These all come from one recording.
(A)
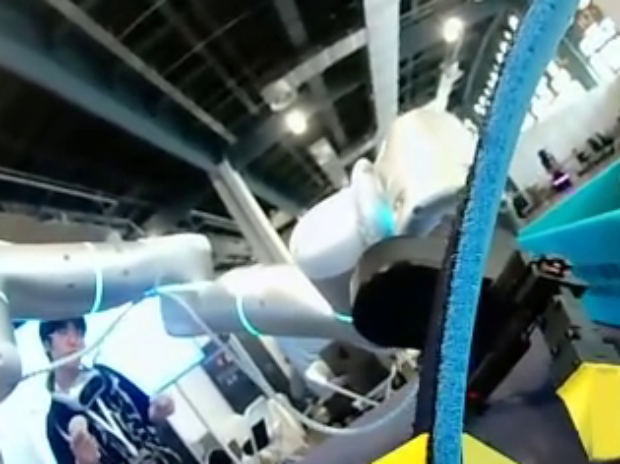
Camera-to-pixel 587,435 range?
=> Pixel 587,435 sits about 0.12 meters away.
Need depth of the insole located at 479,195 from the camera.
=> Its depth is about 0.07 meters.
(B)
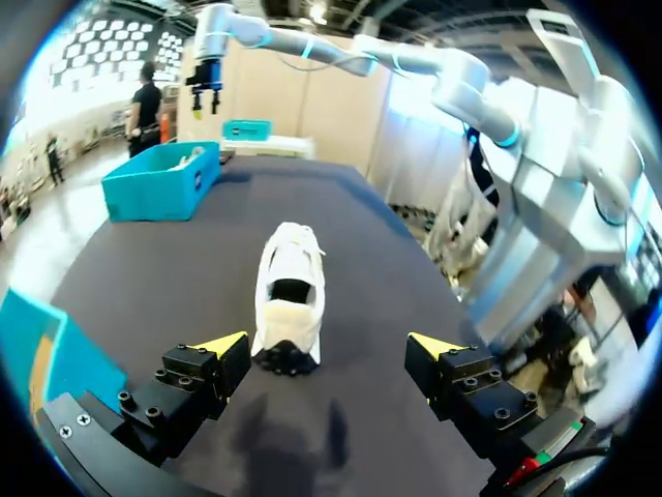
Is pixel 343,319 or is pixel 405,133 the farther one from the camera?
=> That's pixel 405,133.
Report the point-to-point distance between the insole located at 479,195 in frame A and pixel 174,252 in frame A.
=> 0.63 meters or so.
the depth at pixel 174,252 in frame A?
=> Estimated at 0.64 meters.
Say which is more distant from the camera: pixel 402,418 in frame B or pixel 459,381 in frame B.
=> Pixel 402,418 in frame B is further away.
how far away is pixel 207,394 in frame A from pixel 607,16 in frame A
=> ~7.47 meters
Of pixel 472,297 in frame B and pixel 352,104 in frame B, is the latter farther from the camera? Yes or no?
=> Yes
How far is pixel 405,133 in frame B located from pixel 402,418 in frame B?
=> Around 2.44 meters, point to point.
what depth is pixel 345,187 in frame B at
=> 0.84 meters, roughly.
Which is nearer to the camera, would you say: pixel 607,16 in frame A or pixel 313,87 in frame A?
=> Pixel 607,16 in frame A, it seems.
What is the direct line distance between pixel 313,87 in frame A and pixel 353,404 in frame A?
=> I get 5.28 meters.
